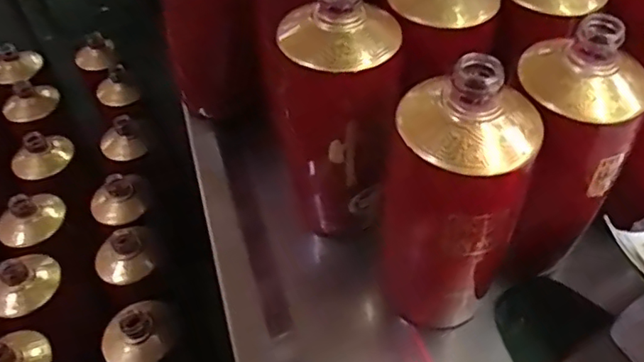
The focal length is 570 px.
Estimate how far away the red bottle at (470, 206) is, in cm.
34.4
